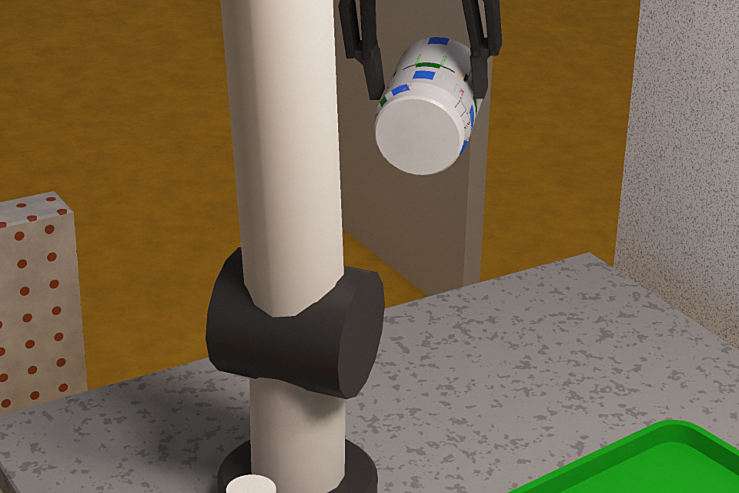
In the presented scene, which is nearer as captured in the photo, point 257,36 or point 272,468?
point 257,36

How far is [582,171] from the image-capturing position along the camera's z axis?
13.452 feet

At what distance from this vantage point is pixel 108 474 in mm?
1244

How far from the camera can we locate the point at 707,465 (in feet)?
4.152

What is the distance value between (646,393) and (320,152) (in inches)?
19.10

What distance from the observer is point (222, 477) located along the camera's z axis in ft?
3.890

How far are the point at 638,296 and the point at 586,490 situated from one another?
0.341 meters

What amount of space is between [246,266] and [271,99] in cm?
14.6

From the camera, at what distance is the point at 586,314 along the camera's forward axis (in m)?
1.492

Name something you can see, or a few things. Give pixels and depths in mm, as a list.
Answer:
- jar (427, 108): 1284 mm

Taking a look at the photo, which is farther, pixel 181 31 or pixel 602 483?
pixel 181 31

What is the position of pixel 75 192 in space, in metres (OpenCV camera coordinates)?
(-0.753, -0.139, 3.928)

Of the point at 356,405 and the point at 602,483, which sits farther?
the point at 356,405

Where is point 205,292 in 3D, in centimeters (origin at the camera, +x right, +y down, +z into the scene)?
(-37.3, 10.4, 347.0)

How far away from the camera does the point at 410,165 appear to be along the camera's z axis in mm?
1318

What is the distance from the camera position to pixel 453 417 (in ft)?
4.355

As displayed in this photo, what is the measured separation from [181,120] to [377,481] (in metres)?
3.261

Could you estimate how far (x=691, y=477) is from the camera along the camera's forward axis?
4.100ft
